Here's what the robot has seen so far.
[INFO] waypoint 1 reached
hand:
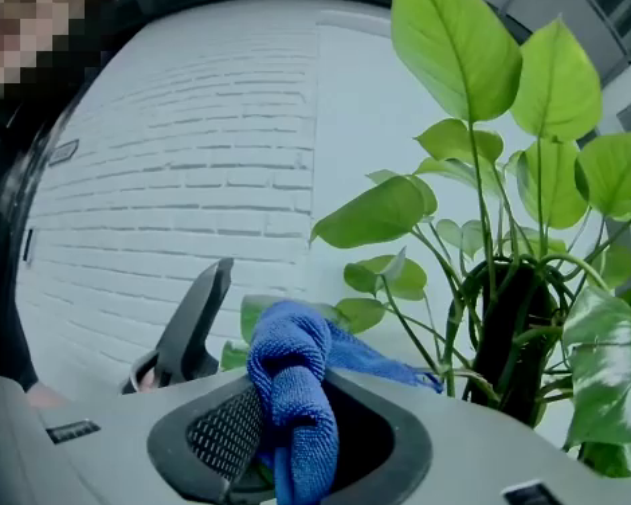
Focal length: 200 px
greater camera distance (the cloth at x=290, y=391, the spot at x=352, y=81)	The spot at x=352, y=81.
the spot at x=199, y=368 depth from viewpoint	4.9 inches.
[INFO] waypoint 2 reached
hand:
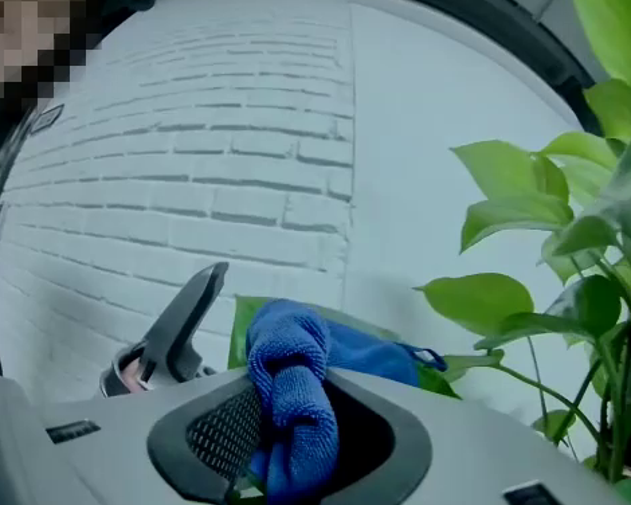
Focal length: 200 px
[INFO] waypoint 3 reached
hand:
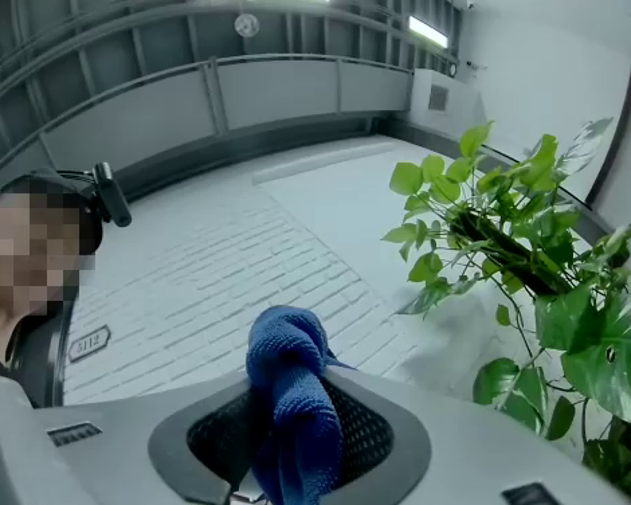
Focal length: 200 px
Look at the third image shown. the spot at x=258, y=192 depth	56.1 inches.
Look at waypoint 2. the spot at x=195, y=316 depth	4.4 inches.
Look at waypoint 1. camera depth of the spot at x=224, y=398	2.4 inches.
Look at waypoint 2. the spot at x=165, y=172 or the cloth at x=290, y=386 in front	The cloth at x=290, y=386.
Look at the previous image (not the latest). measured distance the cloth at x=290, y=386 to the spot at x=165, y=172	17.7 inches.
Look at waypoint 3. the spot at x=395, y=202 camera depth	52.2 inches.
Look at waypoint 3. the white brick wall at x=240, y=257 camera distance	37.0 inches.
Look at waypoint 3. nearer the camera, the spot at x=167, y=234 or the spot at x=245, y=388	The spot at x=245, y=388.
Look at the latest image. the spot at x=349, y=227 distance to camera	43.5 inches.
